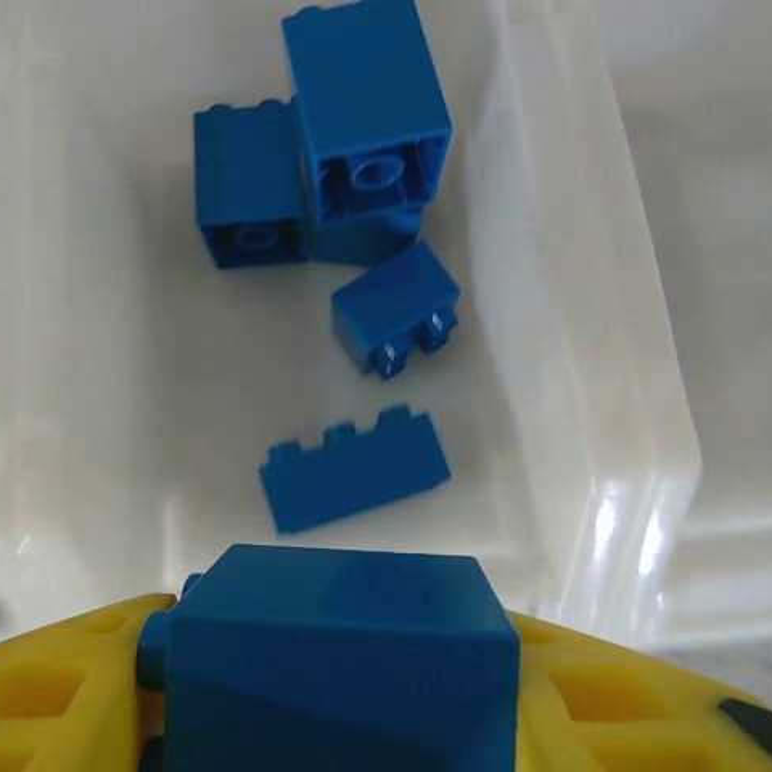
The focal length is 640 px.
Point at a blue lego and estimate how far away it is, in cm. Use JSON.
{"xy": [301, 660], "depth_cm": 6.6}
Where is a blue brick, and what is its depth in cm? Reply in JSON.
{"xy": [375, 129], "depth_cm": 13.8}
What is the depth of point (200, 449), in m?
0.200
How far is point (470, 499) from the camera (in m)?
0.191
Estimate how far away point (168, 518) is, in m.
0.193
